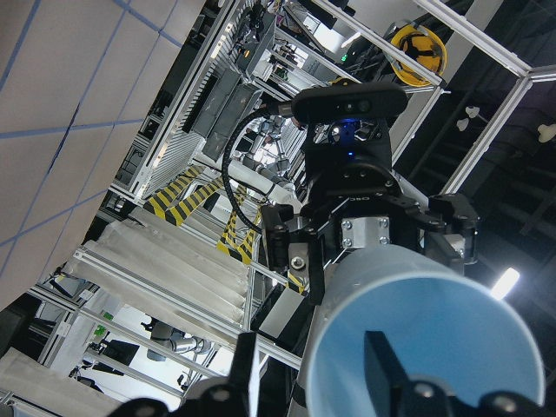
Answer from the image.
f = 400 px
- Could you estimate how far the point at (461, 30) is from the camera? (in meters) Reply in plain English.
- In camera coordinates, the point at (461, 30) has a depth of 1.140 m.
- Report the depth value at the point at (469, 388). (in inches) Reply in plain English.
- In this image, the depth of the point at (469, 388) is roughly 7.2 in.
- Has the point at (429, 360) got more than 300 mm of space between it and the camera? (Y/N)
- N
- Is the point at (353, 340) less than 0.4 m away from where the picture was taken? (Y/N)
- Y
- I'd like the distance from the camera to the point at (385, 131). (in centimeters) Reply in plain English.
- Looking through the camera, the point at (385, 131) is about 31.3 cm away.
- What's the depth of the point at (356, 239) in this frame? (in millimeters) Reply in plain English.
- Looking through the camera, the point at (356, 239) is about 253 mm away.
